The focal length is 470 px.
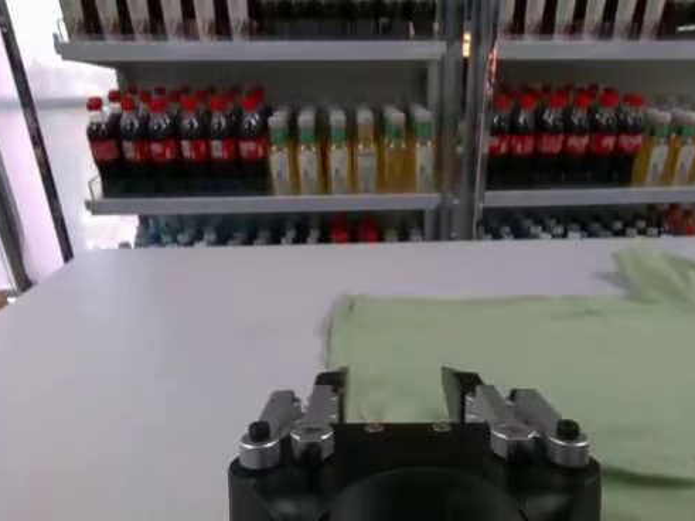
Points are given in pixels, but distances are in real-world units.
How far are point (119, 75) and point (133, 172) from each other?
42.7 centimetres

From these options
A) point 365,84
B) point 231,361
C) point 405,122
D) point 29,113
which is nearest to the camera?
point 231,361

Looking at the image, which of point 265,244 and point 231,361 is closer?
point 231,361

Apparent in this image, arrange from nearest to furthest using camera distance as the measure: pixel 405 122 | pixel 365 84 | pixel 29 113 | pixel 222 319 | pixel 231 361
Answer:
pixel 231 361 → pixel 222 319 → pixel 29 113 → pixel 405 122 → pixel 365 84

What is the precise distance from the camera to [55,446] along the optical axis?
1.110 ft

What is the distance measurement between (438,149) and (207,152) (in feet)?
1.86

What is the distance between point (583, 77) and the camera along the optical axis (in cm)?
140.1

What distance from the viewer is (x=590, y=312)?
489 mm

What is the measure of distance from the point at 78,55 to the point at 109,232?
0.92 m

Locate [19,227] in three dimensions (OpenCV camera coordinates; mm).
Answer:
(-1292, -130, 1891)

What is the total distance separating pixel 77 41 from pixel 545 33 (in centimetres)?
108.3

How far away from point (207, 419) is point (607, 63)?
1.55 meters

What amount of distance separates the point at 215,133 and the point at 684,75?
1.44m

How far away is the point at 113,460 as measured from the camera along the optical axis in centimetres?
32.4

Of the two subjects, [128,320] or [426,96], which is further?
[426,96]

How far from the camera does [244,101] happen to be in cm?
116.1

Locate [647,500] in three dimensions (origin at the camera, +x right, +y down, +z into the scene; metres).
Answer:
(0.188, 0.150, 0.278)

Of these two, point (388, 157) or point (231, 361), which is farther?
point (388, 157)

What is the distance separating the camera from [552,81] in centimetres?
140.0

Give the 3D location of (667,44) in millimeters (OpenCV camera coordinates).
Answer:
(756, -509, 1066)

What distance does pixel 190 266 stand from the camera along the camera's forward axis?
61.6cm

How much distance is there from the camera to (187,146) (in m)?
1.14

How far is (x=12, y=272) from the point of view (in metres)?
1.96
